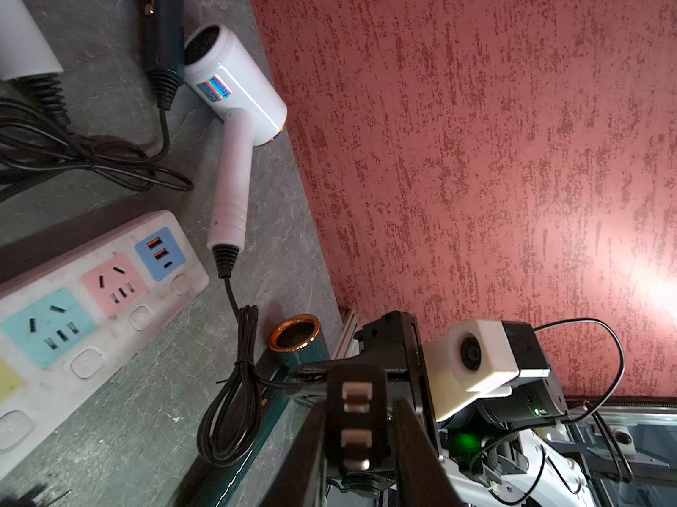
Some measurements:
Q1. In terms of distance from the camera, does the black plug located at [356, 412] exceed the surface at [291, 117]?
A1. No

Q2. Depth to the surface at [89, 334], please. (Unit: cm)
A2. Approximately 20.7 cm.

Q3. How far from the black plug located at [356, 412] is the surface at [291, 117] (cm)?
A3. ~60.0 cm

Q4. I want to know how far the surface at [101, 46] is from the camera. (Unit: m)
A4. Somewhere near 0.263 m.

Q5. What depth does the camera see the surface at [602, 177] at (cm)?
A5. I'd estimate 46.1 cm.

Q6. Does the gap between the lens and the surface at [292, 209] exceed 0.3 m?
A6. Yes

